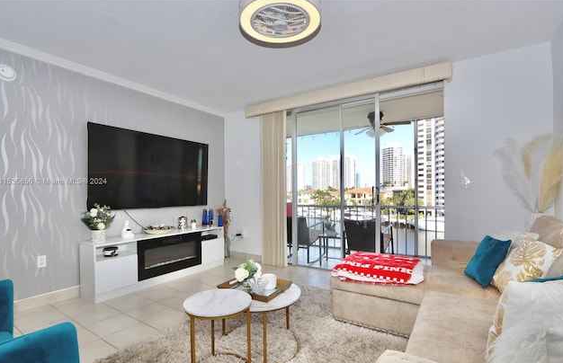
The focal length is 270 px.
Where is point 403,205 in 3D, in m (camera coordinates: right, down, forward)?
(2.23, 0.44, 4.97)

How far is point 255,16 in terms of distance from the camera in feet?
5.90

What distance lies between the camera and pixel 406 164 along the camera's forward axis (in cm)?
473

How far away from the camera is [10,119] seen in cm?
264

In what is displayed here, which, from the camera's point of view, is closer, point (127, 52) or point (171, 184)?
point (127, 52)

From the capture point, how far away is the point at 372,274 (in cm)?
226

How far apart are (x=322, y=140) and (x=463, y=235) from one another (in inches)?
88.4

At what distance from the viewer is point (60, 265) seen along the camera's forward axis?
2.95m

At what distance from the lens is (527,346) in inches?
30.9

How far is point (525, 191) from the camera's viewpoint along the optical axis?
2.55 metres

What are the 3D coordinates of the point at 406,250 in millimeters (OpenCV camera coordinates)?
(2306, 1265, 5002)

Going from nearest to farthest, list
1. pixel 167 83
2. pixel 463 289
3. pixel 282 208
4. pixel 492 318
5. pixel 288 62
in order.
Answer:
pixel 492 318 < pixel 463 289 < pixel 288 62 < pixel 167 83 < pixel 282 208

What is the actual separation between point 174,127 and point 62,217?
1.90m

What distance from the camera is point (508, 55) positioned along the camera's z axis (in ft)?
9.64

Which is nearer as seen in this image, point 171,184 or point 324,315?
point 324,315

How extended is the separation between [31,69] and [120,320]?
269cm

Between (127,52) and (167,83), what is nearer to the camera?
(127,52)

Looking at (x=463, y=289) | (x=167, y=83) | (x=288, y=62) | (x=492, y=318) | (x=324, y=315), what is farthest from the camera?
(x=167, y=83)

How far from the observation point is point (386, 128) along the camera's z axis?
420 centimetres

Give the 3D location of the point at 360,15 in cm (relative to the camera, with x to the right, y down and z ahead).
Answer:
(66, -139, 228)

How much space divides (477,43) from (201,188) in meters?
4.06

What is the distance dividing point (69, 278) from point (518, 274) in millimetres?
4116

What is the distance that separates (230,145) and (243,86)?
4.75ft
